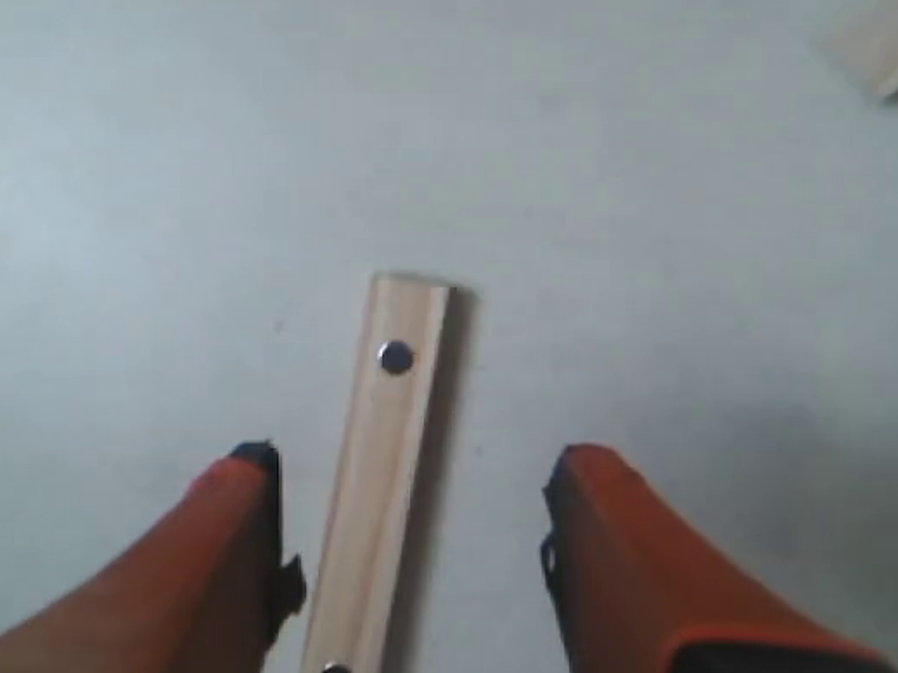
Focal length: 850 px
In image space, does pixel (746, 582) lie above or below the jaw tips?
below

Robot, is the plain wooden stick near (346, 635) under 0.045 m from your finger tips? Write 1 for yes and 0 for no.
0

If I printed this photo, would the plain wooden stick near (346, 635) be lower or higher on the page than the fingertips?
lower

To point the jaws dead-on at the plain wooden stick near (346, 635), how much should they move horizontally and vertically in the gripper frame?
0.016 m to the left, 0.063 m down

